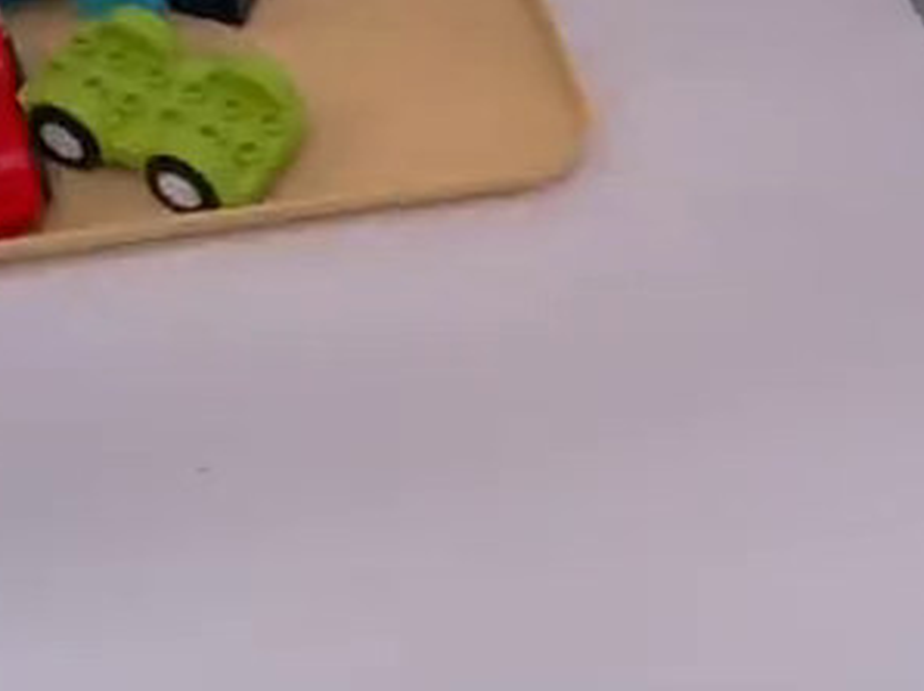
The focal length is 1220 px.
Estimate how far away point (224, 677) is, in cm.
34.9
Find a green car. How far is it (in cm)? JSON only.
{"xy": [122, 97], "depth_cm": 44.0}
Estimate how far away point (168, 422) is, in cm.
39.4
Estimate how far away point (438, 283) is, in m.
0.44
